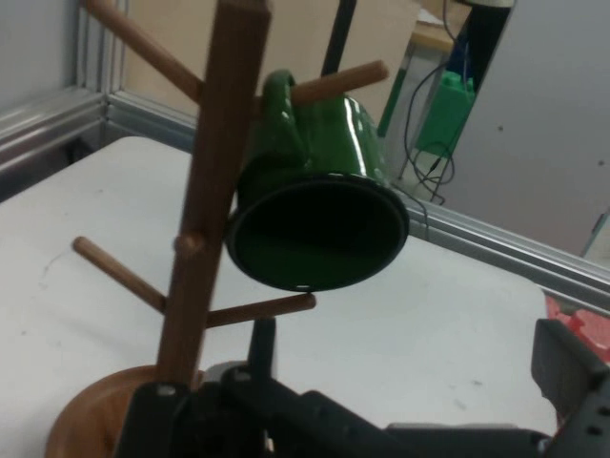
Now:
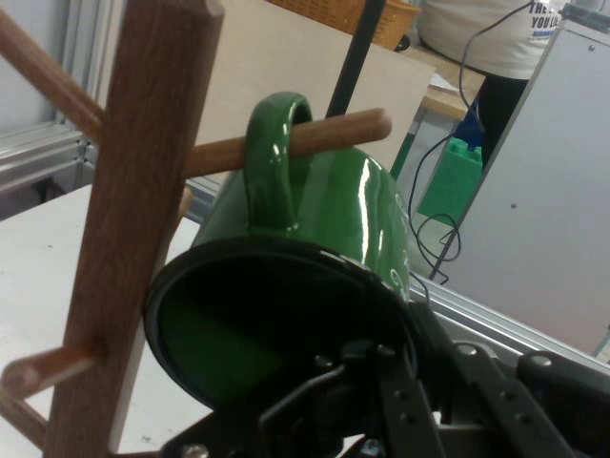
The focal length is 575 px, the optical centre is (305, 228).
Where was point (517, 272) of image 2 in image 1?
[507, 189]
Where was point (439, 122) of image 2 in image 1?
[428, 55]
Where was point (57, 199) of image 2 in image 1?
[97, 153]
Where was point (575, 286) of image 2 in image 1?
[560, 197]
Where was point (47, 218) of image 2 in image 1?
[93, 170]
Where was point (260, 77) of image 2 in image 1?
hidden
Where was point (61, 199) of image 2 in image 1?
[101, 153]
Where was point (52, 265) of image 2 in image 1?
[107, 207]
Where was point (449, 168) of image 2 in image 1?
[443, 101]
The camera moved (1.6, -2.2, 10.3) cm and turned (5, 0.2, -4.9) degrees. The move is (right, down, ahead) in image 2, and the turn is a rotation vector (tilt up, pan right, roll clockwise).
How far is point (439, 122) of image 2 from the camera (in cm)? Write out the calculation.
Match in image 1: (428, 55)
Lens distortion: small
With the camera's turn undone = (428, 55) rotated by (-5, -0.2, 4.9) degrees = (435, 119)
Disparity in x = 435 − 439 = -4 px, too small to triangulate
Estimated depth ≈ 95.9 cm
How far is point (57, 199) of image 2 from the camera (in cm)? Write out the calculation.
Match in image 1: (97, 153)
Lens distortion: small
With the camera's turn undone = (97, 153) rotated by (-5, -0.2, 4.9) degrees = (102, 186)
Disparity in x = 102 − 57 = 45 px
Pixels from centre = 102 − 305 = -203 px
Depth = (focal length × move right − pixels from centre × move ahead) ÷ disparity = (575 × 1.6 − (-203) × 10.3) ÷ 45 = (920 − (-2090.9)) ÷ 45 = 3010.9 ÷ 45 = 66.9 cm
